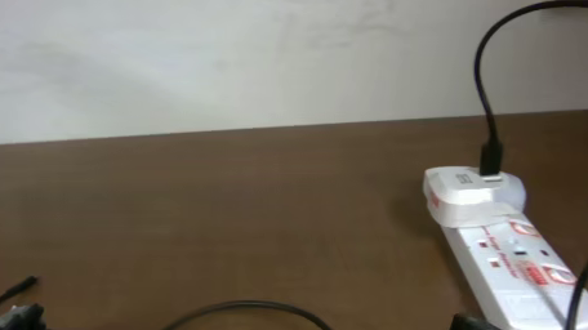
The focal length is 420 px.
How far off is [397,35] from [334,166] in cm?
20.7

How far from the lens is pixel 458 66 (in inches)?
23.74

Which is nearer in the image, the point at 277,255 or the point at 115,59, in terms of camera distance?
the point at 277,255

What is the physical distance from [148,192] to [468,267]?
0.340 m

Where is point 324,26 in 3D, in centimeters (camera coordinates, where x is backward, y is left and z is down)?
(-57.1, -3.9, -18.5)

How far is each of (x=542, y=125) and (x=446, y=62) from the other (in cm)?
15.1

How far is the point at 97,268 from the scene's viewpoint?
0.362m

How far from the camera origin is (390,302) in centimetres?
32.3

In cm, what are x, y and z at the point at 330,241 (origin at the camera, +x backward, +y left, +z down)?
(-38.9, -3.3, 7.1)

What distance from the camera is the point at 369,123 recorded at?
0.627 metres

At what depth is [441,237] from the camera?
389mm

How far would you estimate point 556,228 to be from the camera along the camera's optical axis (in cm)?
39.7

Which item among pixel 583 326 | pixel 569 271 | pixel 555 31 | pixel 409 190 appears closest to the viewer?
pixel 583 326

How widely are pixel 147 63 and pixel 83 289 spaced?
35.1 cm

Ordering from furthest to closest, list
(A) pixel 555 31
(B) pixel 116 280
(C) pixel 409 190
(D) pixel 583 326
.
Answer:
1. (A) pixel 555 31
2. (C) pixel 409 190
3. (B) pixel 116 280
4. (D) pixel 583 326

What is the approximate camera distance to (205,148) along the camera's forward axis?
1.888 feet

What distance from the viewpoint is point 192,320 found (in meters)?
0.309

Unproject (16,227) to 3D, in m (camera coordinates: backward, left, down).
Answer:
(-0.421, 0.302, 0.068)

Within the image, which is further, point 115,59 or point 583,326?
point 115,59

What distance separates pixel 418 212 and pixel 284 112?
10.64 inches

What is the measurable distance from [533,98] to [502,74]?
2.44 inches

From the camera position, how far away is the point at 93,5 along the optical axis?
0.543m

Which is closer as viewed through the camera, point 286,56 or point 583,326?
point 583,326
